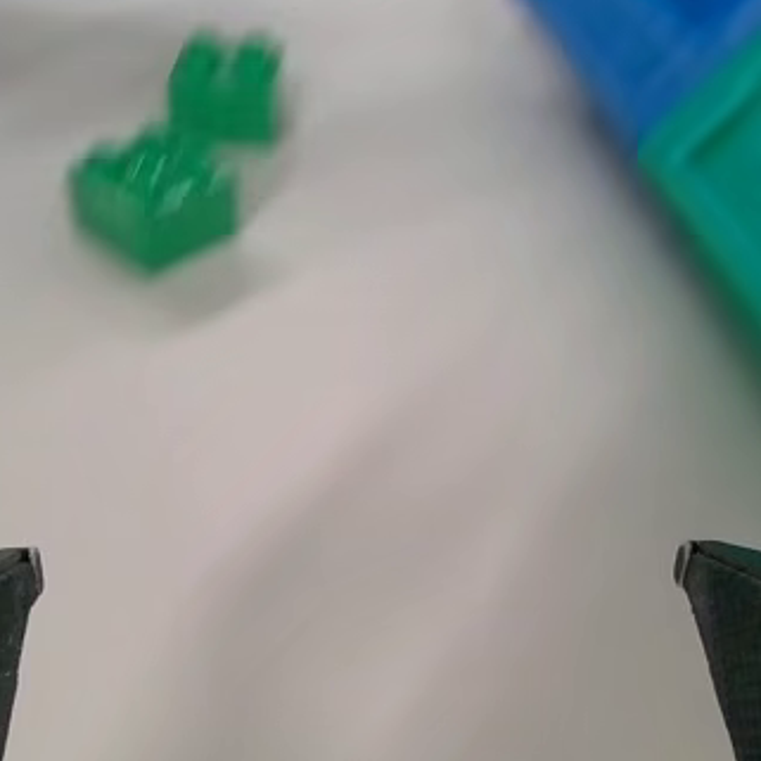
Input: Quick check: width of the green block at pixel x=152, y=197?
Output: Around 0.039 m
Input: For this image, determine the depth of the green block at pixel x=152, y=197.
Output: Around 0.223 m
